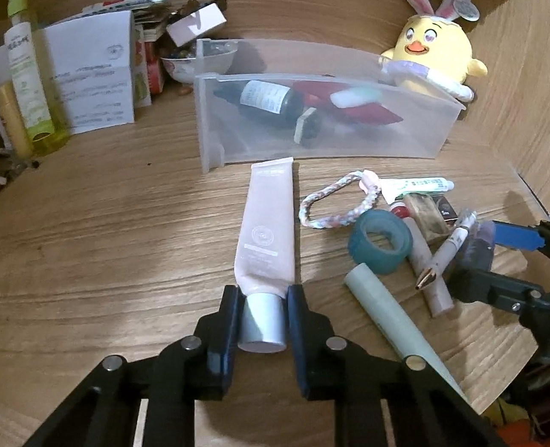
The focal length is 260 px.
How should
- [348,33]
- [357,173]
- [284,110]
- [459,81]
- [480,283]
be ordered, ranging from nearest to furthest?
[480,283] → [284,110] → [357,173] → [459,81] → [348,33]

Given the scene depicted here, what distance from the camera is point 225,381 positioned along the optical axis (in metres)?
0.066

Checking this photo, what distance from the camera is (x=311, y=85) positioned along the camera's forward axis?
0.162m

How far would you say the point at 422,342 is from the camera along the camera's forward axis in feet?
0.348

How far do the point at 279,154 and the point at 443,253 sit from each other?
14.2cm

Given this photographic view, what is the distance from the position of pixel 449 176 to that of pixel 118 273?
30.8 centimetres

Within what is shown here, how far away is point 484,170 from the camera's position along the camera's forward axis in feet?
0.872

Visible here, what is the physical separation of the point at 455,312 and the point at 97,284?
0.723 feet

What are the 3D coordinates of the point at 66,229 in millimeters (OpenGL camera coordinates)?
(-149, -3, -146)

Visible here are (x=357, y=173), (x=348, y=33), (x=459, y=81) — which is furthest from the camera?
(x=348, y=33)

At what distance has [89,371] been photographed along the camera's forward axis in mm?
91

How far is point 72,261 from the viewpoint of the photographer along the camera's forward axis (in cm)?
13.0

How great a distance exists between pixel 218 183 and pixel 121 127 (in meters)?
0.157

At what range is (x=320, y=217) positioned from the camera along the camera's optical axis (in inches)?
6.87

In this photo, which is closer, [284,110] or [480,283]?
[480,283]

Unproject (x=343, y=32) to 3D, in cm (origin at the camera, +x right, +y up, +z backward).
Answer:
(12.3, 33.7, -36.2)

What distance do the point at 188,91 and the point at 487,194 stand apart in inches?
15.31

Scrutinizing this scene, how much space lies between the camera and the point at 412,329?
111 millimetres

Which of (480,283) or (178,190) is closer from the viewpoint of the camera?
(480,283)

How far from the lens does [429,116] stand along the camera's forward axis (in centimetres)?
20.4

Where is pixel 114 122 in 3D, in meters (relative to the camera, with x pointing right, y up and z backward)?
(-0.180, 0.115, -0.241)

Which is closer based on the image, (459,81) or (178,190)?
(178,190)

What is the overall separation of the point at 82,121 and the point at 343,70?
0.335 meters
